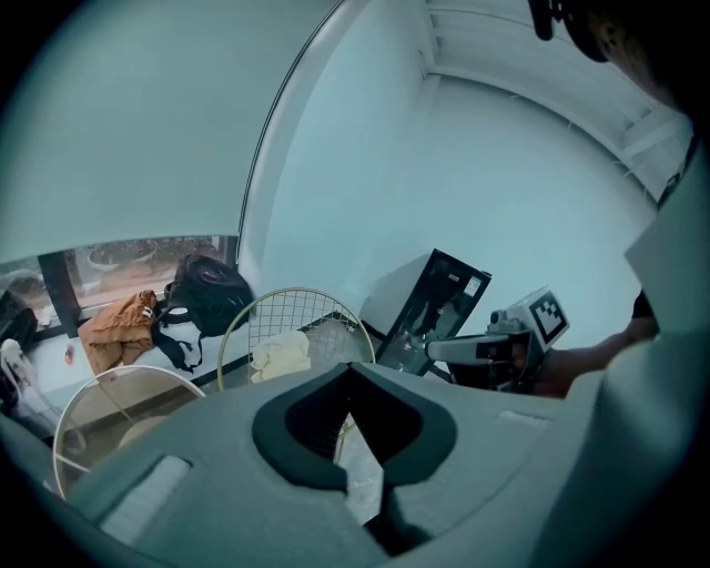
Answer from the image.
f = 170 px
The distance between the lens and the spot at [212, 353] is 27 in.
Comparing the cloth at pixel [280, 356] and the spot at [465, 202], the more distant object is the spot at [465, 202].
The depth of the spot at [263, 138] is 23 in.
Out of the spot at [294, 304] and the spot at [398, 313], closest to the camera is the spot at [294, 304].
Of the spot at [251, 335] and the spot at [291, 217], the one farther from the camera is the spot at [251, 335].
The 3D distance between the spot at [263, 138] and the cloth at pixel [280, 356] comes to 38 in.
